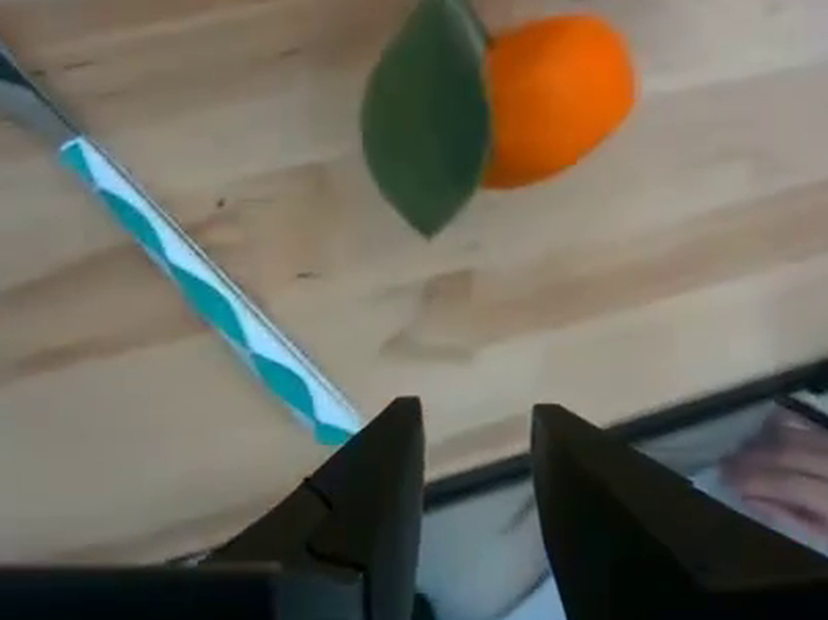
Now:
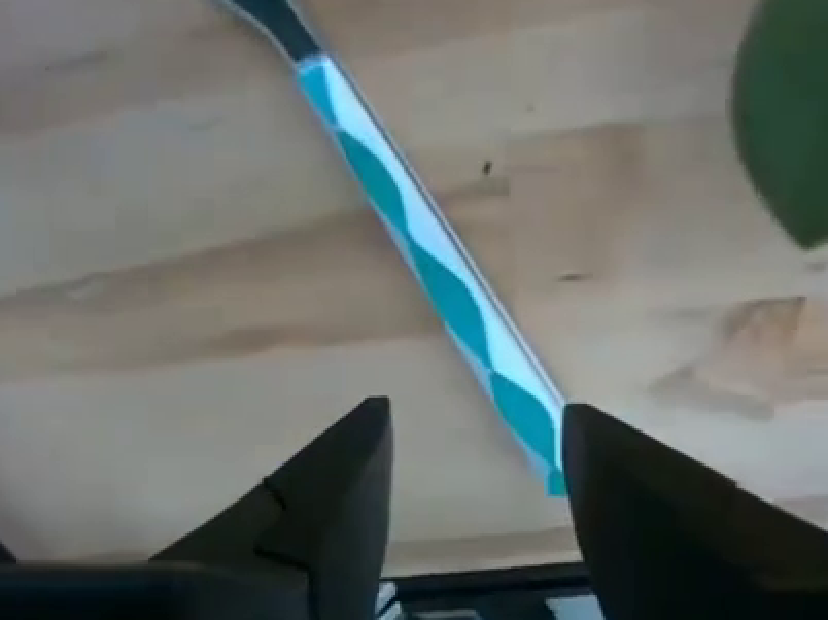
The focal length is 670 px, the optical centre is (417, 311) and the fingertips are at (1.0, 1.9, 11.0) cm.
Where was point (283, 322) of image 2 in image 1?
[78, 339]
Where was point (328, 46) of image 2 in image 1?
[83, 128]
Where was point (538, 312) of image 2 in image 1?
[283, 303]
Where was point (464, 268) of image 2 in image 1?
[216, 279]
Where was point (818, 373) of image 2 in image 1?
[496, 322]
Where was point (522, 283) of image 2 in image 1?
[266, 283]
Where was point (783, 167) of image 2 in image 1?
[402, 185]
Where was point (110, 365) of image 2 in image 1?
out of view
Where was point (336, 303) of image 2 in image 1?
[120, 317]
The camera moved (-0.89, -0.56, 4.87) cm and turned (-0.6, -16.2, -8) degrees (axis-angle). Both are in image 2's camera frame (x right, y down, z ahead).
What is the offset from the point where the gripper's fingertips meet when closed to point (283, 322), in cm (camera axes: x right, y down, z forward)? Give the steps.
In image 1: (78, 339)
Lens distortion: small
Without the rotation = (78, 339) rotated by (0.6, 16.2, 8) degrees = (291, 299)
Disparity in y = 299 - 322 = -23 px
Pixels from centre = 299 - 311 = -12 px
Depth = (focal length * move down - pixels from centre * move ahead) / disparity = (670 * (-0.56) - (-12) * 4.87) / (-23) = (-375.2 - (-58.44)) / (-23) = -316.76 / (-23) = 13.8 cm
Right of the camera = (x - centre x) * depth / focal length = (283 - 417) * 13.8 / 670 = -2.8 cm
Down from the camera = (y - centre y) * depth / focal length = (322 - 311) * 13.8 / 670 = 0.2 cm
Offset = (right, down, depth) - fingertips = (-2.8, 0.2, 13.8) - (1.0, 1.9, 11.0) = (-3.8, -1.7, 2.8) cm
Would the fingertips close on that exact spot? no
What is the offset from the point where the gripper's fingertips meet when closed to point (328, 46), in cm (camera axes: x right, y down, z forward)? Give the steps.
In image 1: (83, 128)
Lens distortion: small
Without the rotation = (83, 128) rotated by (0.6, 16.2, 8) degrees = (320, 108)
Disparity in y = 108 - 46 = 62 px
Pixels from centre = 108 - 311 = -203 px
Depth = (focal length * move down - pixels from centre * move ahead) / disparity = (670 * (-0.56) - (-203) * 4.87) / 62 = (-375.2 - (-988.61)) / 62 = 613.41 / 62 = 9.9 cm
Right of the camera = (x - centre x) * depth / focal length = (328 - 417) * 9.9 / 670 = -1.3 cm
Down from the camera = (y - centre y) * depth / focal length = (46 - 311) * 9.9 / 670 = -3.9 cm
Offset = (right, down, depth) - fingertips = (-1.3, -3.9, 9.9) - (1.0, 1.9, 11.0) = (-2.3, -5.8, -1.1) cm
Would the fingertips close on that exact spot? no
